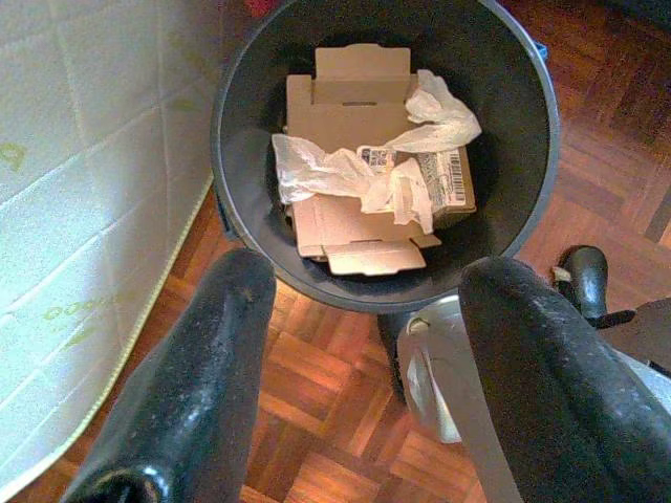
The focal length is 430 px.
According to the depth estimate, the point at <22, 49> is 25.9 cm from the camera.
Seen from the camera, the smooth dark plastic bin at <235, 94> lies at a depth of 37.9 cm.
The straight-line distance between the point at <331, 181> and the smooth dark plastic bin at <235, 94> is 16.5 cm.
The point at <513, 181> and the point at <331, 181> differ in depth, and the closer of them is the point at <513, 181>.
